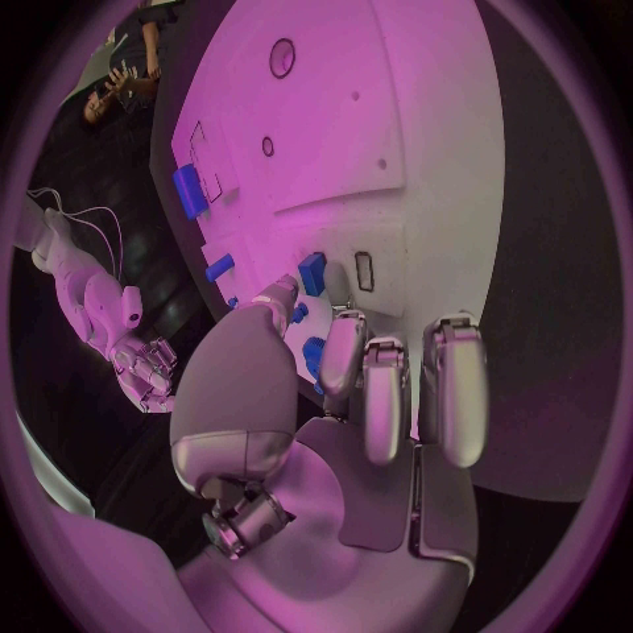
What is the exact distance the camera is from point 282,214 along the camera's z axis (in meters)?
0.14

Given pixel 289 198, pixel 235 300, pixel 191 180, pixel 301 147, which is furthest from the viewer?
pixel 235 300

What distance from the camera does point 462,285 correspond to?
8.3 cm

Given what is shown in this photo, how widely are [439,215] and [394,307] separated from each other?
0.179 feet

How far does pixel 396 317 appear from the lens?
12.3cm

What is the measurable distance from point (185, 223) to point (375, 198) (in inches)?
16.67

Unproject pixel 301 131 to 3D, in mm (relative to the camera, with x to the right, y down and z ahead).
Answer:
(-10, -89, 85)

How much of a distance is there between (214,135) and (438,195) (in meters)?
0.19

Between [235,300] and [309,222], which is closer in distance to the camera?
[309,222]

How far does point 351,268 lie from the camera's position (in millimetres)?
118

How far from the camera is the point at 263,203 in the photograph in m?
0.14

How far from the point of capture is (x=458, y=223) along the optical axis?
69 mm

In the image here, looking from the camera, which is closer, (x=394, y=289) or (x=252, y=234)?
(x=394, y=289)

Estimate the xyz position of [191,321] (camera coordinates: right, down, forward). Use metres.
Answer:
(-0.870, 0.019, 1.059)

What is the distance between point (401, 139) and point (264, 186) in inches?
4.08

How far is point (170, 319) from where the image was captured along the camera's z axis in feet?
3.11

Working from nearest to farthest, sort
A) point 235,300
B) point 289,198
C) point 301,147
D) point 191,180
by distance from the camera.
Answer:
point 301,147 < point 289,198 < point 191,180 < point 235,300

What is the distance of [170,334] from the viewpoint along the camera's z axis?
3.177 feet

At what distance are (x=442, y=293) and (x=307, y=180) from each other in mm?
100

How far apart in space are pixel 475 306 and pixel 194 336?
137.9 centimetres

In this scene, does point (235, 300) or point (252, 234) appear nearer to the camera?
point (252, 234)

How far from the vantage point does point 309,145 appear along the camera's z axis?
8.8 centimetres

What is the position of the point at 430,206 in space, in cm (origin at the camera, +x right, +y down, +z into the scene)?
(5.6, -4.5, 7.4)
